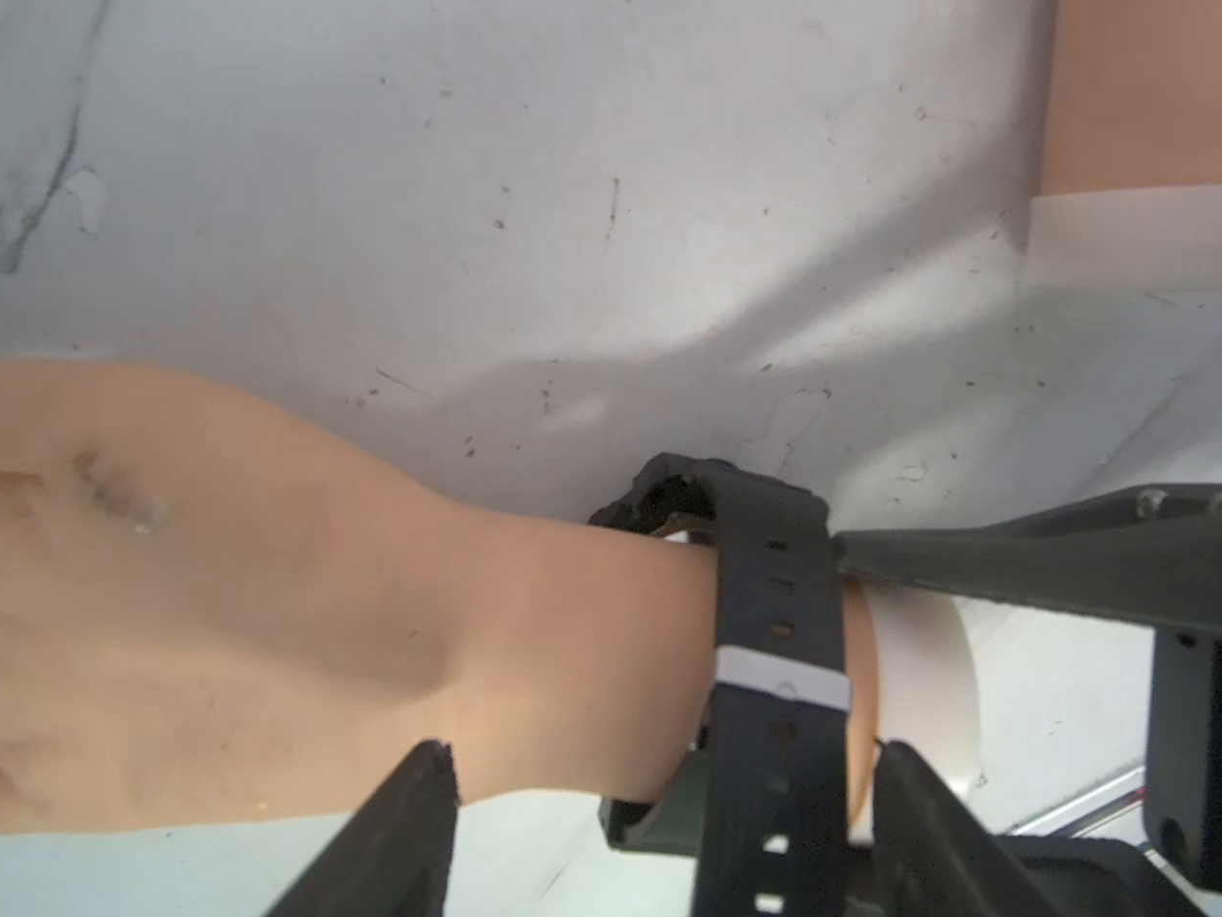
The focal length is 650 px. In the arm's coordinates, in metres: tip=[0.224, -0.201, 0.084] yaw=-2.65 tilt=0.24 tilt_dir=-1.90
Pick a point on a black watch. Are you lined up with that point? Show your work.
Black watch: pixel (754, 804)
Spot straight below the gripper: (672, 779)
Error right in the picture ≈ 0.010 m
Error up in the picture ≈ 0.000 m
Picture right, in the arm's axes = (cos(yaw), sin(yaw)) = (cos(-2.65), sin(-2.65)) = (-0.882, -0.472)
Picture up, in the arm's axes = (-sin(yaw), cos(yaw)) = (0.472, -0.882)
Move = error right * picture right + error up * picture up = 0.010 * (-0.882, -0.472) + 0.000 * (0.472, -0.882) = (-0.009, -0.005) m
New position = tip + move = (0.224, -0.201) + (-0.009, -0.005) = (0.215, -0.206) m
Length of the move = sqrt((-0.009)^2 + (-0.005)^2) = 0.010 m
Lined up (within 0.02 m)? 0.010 < 0.02, so yes
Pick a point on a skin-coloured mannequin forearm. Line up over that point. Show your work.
Skin-coloured mannequin forearm: pixel (198, 606)
Spot straight below the gripper: (672, 779)
Error right in the picture ≈ -0.071 m
Error up in the picture ≈ 0.019 m
Picture right, in the arm's axes = (cos(yaw), sin(yaw)) = (cos(-2.65), sin(-2.65)) = (-0.882, -0.472)
Picture up, in the arm's axes = (-sin(yaw), cos(yaw)) = (0.472, -0.882)
Move = error right * picture right + error up * picture up = -0.071 * (-0.882, -0.472) + 0.019 * (0.472, -0.882) = (0.072, 0.017) m
New position = tip + move = (0.224, -0.201) + (0.072, 0.017) = (0.296, -0.184) m
Length of the move = sqrt(0.072^2 + 0.017^2) = 0.074 m
Already lined up (within 0.02 m)? 0.074 >= 0.02, so no
